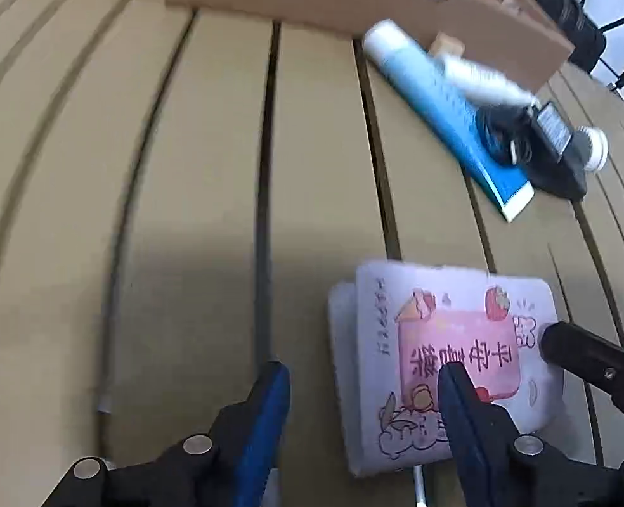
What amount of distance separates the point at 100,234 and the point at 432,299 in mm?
128

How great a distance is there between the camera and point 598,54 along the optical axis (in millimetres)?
568

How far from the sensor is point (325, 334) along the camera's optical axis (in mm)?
144

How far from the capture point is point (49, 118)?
0.153 meters

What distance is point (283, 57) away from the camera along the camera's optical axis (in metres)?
0.214

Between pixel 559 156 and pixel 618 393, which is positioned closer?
pixel 618 393

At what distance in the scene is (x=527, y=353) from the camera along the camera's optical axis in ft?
0.463

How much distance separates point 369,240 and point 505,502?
125mm

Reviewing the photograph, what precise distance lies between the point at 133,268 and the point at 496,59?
0.909 ft

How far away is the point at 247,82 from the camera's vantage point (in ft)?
0.642

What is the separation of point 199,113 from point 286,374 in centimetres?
13.2

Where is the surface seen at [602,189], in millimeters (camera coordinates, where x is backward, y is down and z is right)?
(-269, -60, 250)

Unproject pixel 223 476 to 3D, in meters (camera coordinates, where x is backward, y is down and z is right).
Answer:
(-0.069, 0.045, -0.019)

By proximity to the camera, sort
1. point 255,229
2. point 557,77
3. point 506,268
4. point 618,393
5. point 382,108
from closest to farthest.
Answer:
point 618,393 → point 255,229 → point 506,268 → point 382,108 → point 557,77

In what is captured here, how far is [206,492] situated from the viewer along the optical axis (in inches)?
2.58

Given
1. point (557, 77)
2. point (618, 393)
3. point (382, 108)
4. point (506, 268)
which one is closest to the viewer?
point (618, 393)

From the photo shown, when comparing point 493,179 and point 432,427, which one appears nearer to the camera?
point 432,427

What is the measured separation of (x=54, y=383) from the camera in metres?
0.108

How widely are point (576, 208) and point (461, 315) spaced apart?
182 mm

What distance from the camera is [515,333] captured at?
0.466 feet

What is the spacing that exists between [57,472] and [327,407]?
100 mm

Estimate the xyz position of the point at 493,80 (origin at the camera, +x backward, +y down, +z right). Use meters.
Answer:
(-0.233, -0.123, 0.123)

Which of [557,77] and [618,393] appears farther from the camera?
[557,77]
